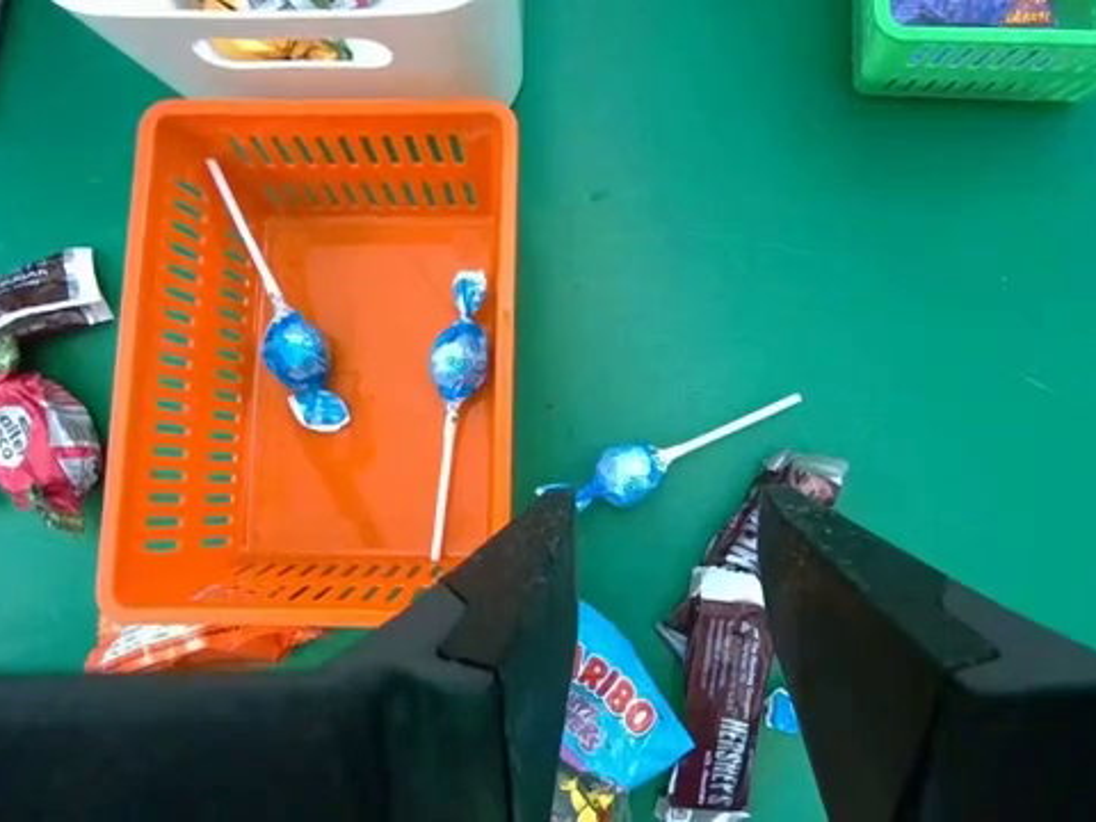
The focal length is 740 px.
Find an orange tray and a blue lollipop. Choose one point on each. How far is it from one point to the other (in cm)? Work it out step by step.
Orange tray: at (268, 517), depth ≈ 25.7 cm
Blue lollipop: at (633, 464), depth ≈ 24.5 cm
Gap in the image plane ≈ 12.7 cm
Depth gap = 25.7 - 24.5 = 1.2 cm
Straight-line distance = sqrt(gap in the image plane^2 + depth gap^2) = sqrt(12.7^2 + 1.2^2) = 12.8 cm
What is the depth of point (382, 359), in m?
0.264
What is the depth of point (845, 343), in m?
0.267
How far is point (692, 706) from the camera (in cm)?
23.5
